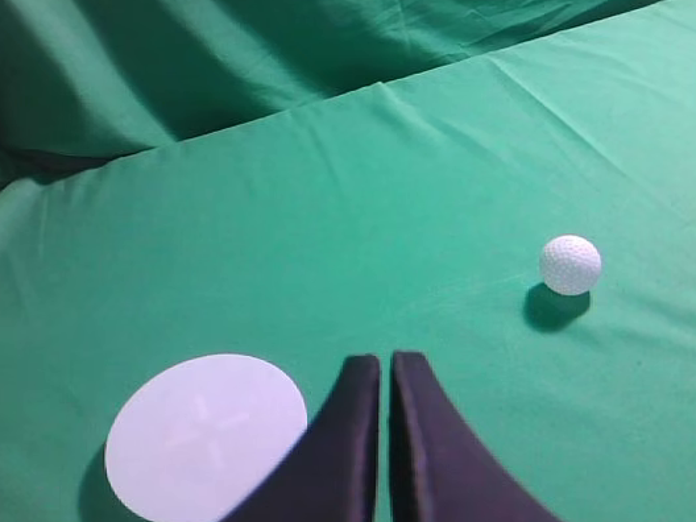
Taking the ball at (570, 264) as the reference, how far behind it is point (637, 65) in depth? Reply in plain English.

The difference in camera distance, point (637, 65) minus the ball at (570, 264), is 250 mm.

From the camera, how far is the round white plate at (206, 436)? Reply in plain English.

From where the picture was taken, the round white plate at (206, 436) is about 396 mm away.

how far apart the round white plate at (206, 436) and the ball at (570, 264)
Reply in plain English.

The segment joining the round white plate at (206, 436) and the ball at (570, 264) has a length of 253 mm.

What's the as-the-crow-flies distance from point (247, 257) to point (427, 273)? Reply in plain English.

The direct distance between point (247, 257) and point (427, 273) works out to 152 mm.

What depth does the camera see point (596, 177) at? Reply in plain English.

From the lens, point (596, 177) is about 538 mm away.

